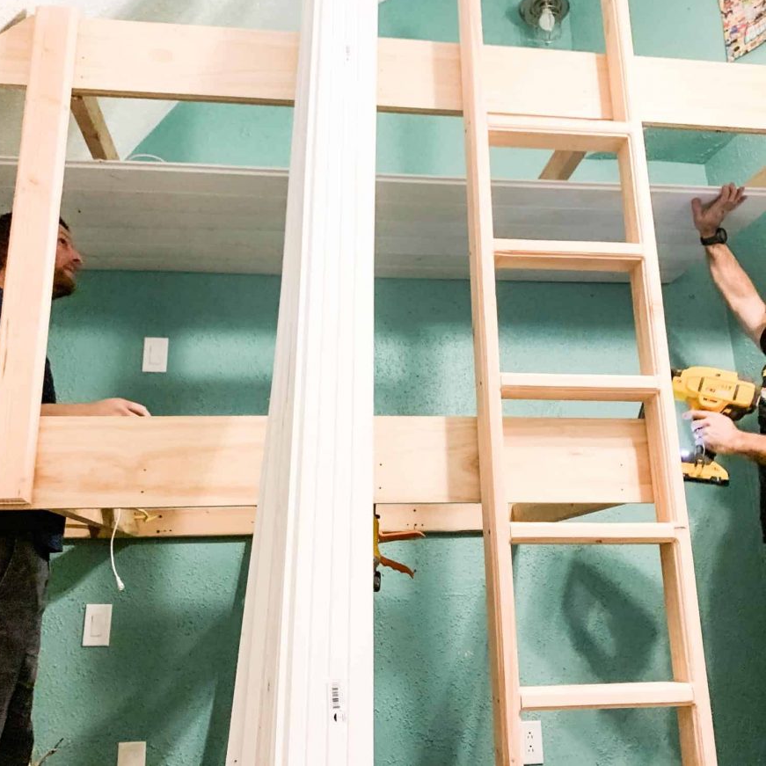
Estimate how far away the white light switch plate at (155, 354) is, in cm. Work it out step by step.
Edges: (155, 337), (155, 373)
Actual size ≈ 12.6 cm
Apparent size = 373 - 337 = 36 px
Focal length ≈ 700 px
Distance from the camera = focal length × actual size / apparent size = 700 × 12.6 / 36 = 245.0 cm
